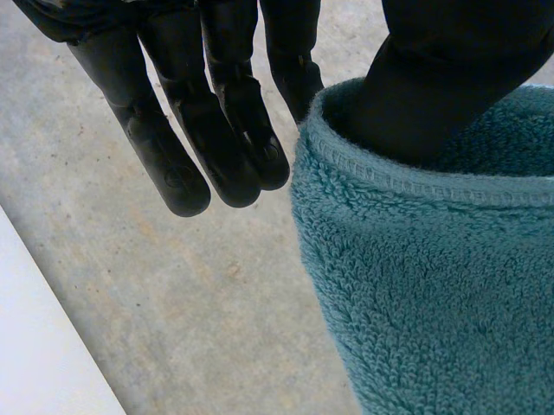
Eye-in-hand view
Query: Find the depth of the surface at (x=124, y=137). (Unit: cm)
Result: 74.9 cm.
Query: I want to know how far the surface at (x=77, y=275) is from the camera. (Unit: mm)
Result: 691 mm.
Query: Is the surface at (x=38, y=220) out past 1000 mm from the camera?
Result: No.
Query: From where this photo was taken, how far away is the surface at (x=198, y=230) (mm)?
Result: 711 mm.
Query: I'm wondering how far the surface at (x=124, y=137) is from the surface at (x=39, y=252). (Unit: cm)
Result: 29.8 cm.
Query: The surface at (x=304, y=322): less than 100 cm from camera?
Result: Yes.
